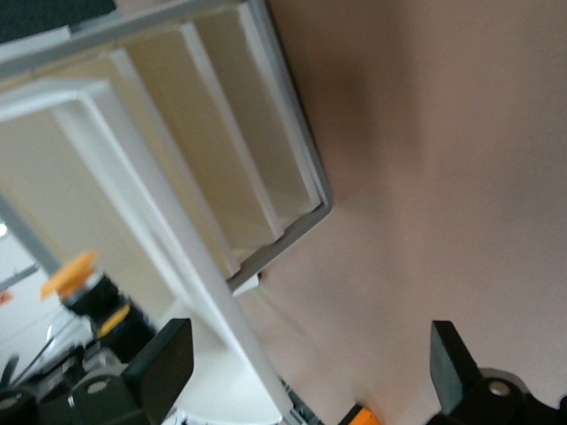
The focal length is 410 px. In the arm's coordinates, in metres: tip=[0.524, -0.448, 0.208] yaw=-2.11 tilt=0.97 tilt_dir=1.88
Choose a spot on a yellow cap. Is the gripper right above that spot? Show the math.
Yellow cap: pixel (68, 274)
Going straight down, the gripper lands at: (535, 123)
Error right in the image ≈ -0.241 m
Error up in the image ≈ -0.122 m
Image right, in the arm's axes = (cos(yaw), sin(yaw)) = (cos(-2.11), sin(-2.11)) = (-0.513, -0.858)
Image up, in the arm's axes = (-sin(yaw), cos(yaw)) = (0.858, -0.513)
Move = error right * image right + error up * image up = -0.241 * (-0.513, -0.858) + (-0.122) * (0.858, -0.513) = (0.019, 0.269) m
Goal = tip + move = (0.524, -0.448) + (0.019, 0.269) = (0.543, -0.179) m
Length of the move = sqrt(0.019^2 + 0.269^2) = 0.270 m
Lined up (within 0.02 m)? 0.270 >= 0.02, so no
